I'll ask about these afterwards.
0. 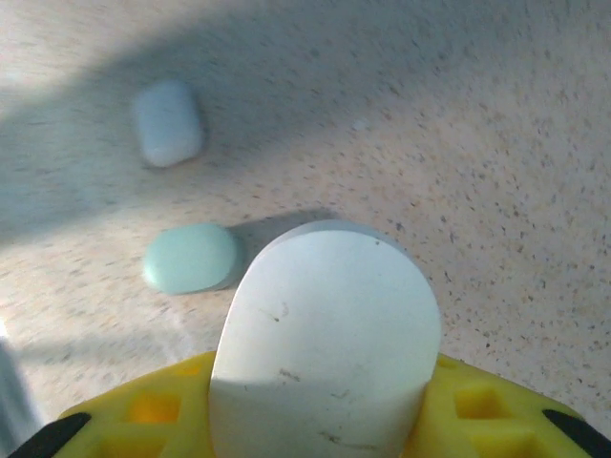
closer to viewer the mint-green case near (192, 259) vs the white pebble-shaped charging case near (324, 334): The white pebble-shaped charging case
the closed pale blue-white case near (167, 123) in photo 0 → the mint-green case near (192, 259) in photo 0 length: 3.8 inches
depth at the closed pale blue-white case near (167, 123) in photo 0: 9.8 inches
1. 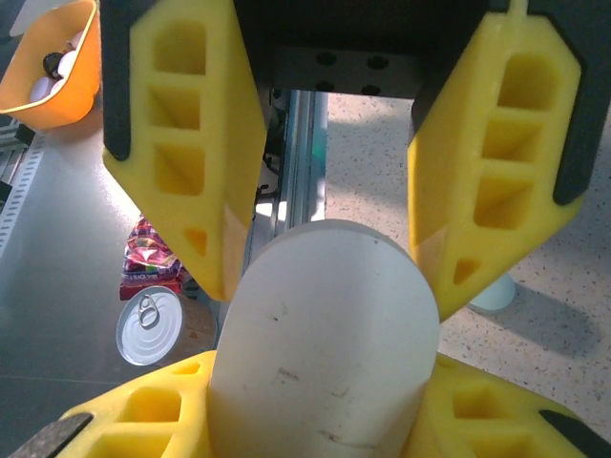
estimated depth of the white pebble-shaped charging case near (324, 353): 2.6 inches
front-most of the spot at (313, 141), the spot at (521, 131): The spot at (521, 131)
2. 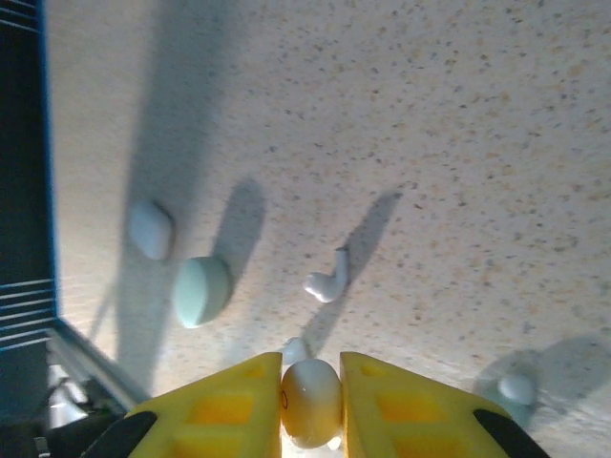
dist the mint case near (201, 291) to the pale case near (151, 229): 3.9 inches
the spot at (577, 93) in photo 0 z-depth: 8.8 inches
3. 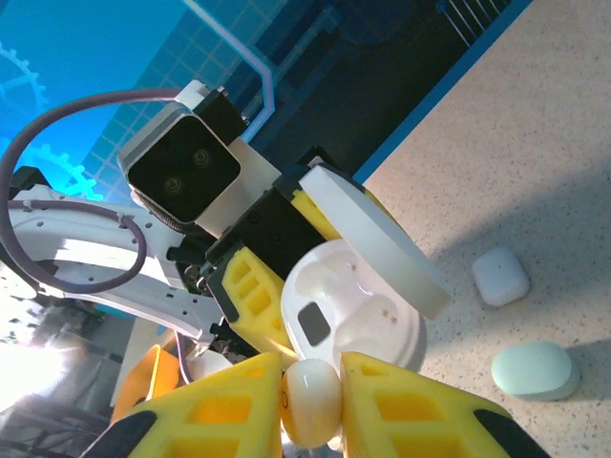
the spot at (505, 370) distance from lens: 11.8 inches
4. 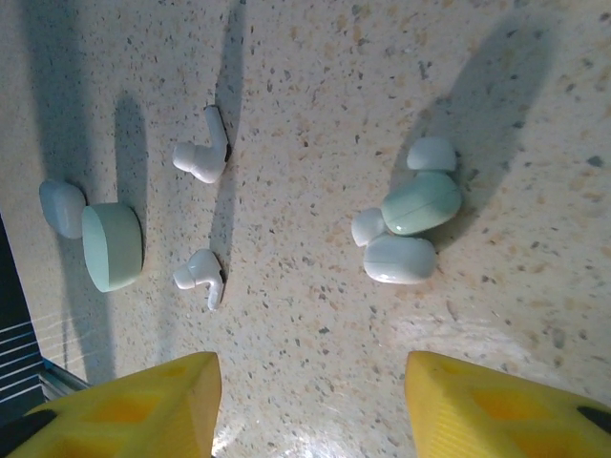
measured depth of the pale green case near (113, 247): 8.9 inches
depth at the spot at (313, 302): 5.8 inches
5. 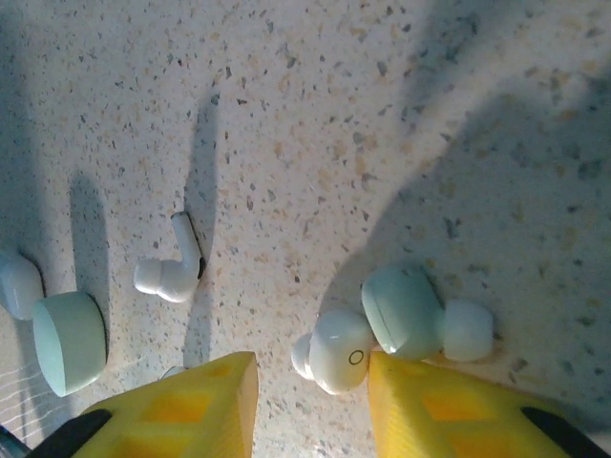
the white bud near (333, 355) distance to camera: 3.6 inches
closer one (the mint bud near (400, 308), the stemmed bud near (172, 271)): The mint bud
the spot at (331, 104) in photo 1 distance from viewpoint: 19.0 inches
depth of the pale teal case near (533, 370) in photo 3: 11.2 inches
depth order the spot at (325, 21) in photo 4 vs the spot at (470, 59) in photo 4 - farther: The spot at (325, 21) in photo 4
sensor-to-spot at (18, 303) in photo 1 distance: 20.2 inches
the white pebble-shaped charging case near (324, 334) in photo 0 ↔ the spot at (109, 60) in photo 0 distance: 12.5 inches
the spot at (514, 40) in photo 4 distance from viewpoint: 3.4 inches
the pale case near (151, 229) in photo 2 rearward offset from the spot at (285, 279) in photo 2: 3.4 inches
